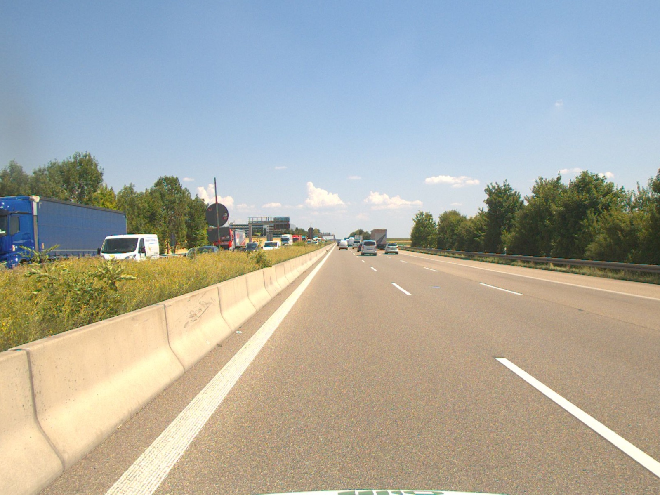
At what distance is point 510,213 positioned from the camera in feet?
226

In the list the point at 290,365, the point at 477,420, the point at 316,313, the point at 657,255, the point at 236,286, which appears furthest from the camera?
the point at 657,255

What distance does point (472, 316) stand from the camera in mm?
14378

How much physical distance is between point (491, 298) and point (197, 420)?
14815 millimetres

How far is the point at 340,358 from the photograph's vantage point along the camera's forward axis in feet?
29.7

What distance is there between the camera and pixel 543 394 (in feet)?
22.6

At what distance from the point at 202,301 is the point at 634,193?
119ft

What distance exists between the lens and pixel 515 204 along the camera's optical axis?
225ft

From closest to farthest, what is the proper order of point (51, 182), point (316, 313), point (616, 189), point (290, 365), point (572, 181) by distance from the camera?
point (290, 365) < point (316, 313) < point (616, 189) < point (572, 181) < point (51, 182)

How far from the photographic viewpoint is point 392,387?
7198 millimetres

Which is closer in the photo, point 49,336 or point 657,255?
point 49,336

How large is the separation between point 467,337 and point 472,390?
4.29m

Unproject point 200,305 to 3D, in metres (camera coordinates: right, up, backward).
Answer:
(-1.89, -0.82, -9.85)

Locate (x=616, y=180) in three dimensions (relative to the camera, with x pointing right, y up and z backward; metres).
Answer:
(20.24, 4.48, -46.20)

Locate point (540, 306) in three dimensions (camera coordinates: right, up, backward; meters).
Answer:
(5.34, -1.43, -16.72)

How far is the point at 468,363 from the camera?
28.7 ft

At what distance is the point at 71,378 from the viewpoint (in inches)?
200

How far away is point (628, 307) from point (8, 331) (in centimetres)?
1506

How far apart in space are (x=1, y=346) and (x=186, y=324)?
4.28 m

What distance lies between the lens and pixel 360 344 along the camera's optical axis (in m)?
10.4

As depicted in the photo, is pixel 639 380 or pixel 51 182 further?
pixel 51 182

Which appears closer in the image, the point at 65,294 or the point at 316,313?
the point at 65,294

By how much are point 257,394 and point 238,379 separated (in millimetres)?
854
